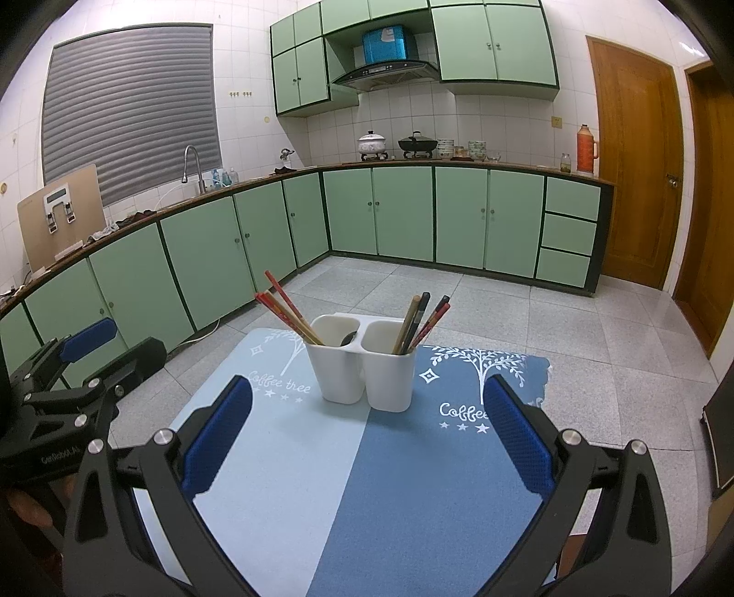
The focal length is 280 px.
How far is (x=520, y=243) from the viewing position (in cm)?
162.2

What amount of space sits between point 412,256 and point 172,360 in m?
1.813

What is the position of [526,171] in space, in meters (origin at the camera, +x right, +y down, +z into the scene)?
(0.963, -0.779, 1.384)

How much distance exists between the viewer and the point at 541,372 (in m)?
0.453

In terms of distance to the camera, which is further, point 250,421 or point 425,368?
point 425,368

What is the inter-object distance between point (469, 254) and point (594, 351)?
1076mm

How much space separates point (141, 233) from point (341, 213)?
155.3cm

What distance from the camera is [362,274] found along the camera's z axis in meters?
2.091

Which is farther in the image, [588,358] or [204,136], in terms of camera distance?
[204,136]

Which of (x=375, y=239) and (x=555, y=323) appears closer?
(x=555, y=323)

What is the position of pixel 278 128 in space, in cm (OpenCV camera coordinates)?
(-86.5, -164.9, 223.7)

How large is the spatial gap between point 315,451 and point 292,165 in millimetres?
2768

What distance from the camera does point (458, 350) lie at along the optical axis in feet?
1.661

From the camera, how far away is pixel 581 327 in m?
1.268

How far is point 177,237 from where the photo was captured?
4.073 ft

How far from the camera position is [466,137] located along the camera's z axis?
190.7 cm

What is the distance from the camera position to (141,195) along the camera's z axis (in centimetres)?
135.1

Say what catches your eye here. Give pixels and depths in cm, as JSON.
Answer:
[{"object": "white two-compartment utensil holder", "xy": [365, 368], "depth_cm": 36.8}, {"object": "blue mat", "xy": [368, 481], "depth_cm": 30.3}]
